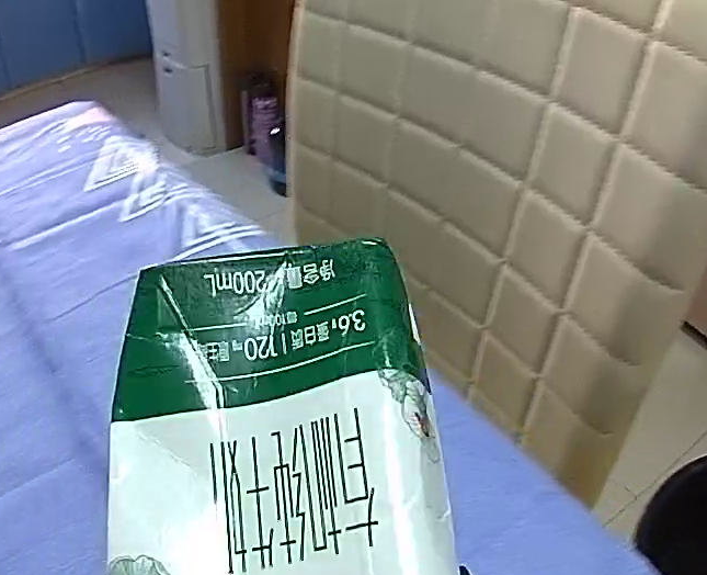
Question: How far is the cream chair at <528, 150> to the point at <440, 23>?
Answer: 4.6 inches

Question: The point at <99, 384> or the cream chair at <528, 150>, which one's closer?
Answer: the point at <99, 384>

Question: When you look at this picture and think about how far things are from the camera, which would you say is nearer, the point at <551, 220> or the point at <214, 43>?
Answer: the point at <551, 220>

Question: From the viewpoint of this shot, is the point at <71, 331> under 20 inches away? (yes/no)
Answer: yes

